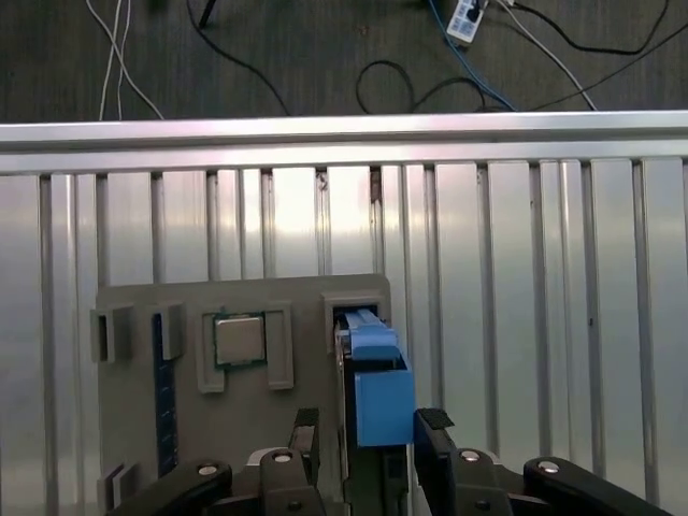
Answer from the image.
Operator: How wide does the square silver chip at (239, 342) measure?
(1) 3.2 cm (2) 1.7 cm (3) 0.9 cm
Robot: 1
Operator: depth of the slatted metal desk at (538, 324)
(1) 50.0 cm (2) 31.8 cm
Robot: 2
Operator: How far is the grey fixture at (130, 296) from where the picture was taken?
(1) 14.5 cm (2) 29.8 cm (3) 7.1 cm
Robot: 2
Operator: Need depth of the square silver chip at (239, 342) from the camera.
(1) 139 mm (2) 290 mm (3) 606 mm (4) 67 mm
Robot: 2
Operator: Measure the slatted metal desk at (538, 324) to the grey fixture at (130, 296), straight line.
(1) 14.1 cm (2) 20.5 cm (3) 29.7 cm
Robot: 3
